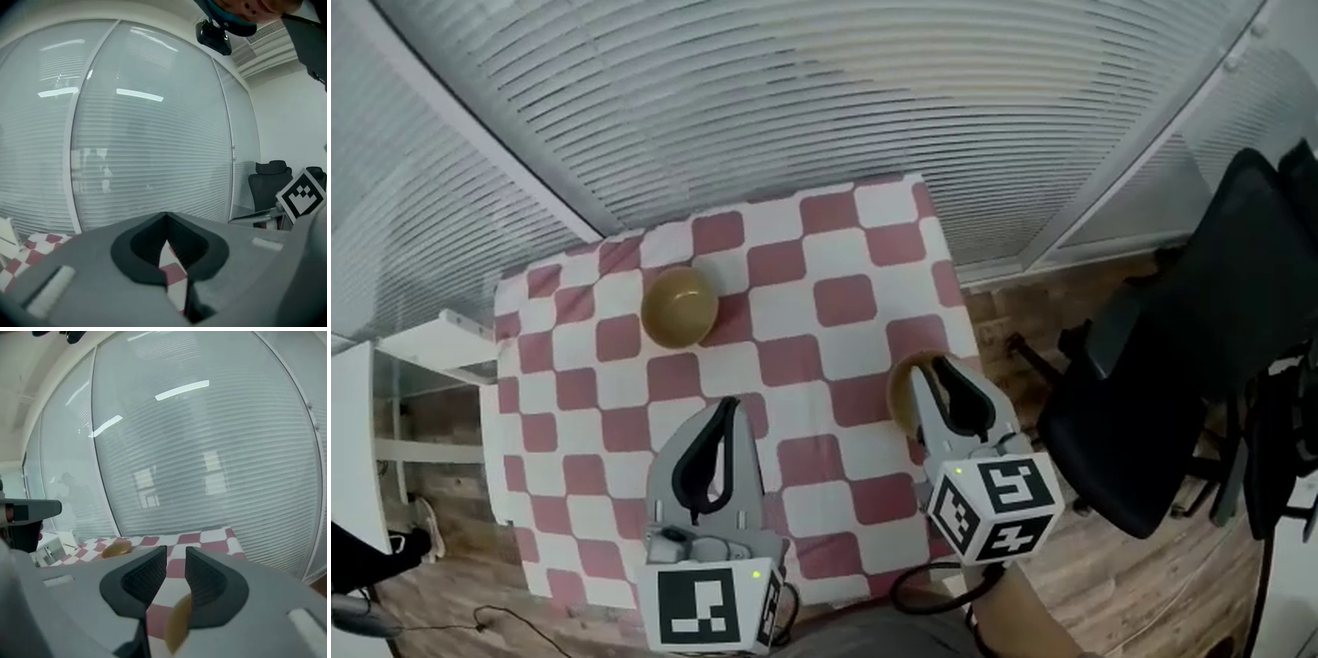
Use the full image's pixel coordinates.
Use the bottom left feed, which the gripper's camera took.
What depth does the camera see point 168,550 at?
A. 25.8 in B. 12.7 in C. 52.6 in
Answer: B. 12.7 in
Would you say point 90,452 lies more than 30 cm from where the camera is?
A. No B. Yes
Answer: B. Yes
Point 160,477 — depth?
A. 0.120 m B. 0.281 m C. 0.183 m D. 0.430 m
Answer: D. 0.430 m
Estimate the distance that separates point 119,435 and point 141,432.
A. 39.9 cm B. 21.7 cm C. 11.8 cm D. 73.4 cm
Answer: C. 11.8 cm
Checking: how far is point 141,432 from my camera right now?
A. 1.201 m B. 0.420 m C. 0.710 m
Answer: B. 0.420 m
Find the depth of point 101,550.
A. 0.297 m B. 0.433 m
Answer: B. 0.433 m
